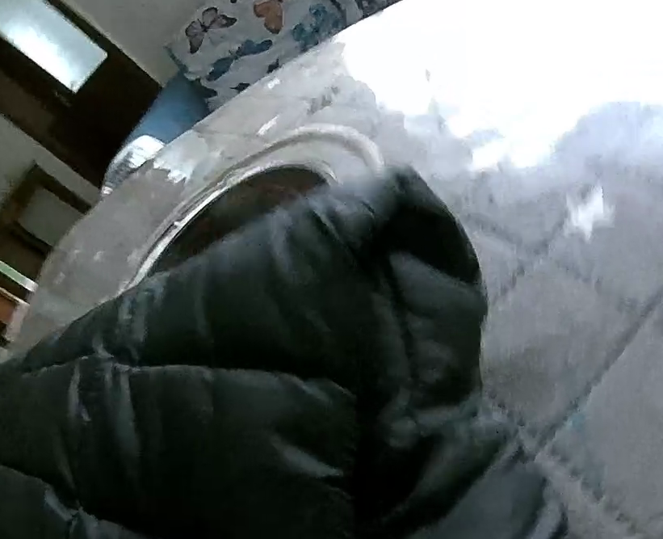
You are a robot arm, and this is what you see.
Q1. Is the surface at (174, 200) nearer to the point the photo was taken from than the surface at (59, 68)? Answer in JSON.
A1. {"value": true}

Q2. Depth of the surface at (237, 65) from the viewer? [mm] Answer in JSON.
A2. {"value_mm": 1678}

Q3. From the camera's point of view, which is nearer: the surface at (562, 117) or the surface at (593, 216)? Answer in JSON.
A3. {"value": "surface at (593, 216)"}

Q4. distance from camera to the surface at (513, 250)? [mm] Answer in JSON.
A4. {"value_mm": 174}

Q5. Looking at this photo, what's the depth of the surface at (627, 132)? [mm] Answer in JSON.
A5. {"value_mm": 176}

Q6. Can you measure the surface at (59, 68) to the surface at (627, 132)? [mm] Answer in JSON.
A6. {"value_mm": 2933}

